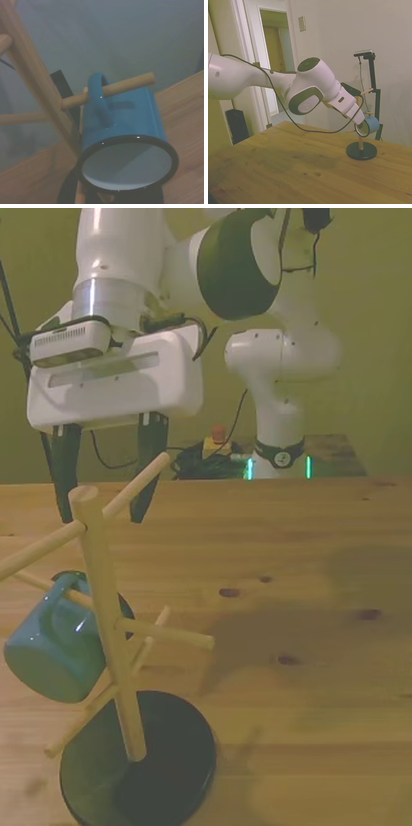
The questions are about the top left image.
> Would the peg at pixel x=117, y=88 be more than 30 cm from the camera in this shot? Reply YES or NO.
NO
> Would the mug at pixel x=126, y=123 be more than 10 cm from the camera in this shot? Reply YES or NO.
YES
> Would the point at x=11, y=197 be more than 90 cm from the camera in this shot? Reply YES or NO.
NO
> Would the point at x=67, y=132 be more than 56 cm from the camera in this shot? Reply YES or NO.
NO
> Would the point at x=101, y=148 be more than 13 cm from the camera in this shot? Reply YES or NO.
YES
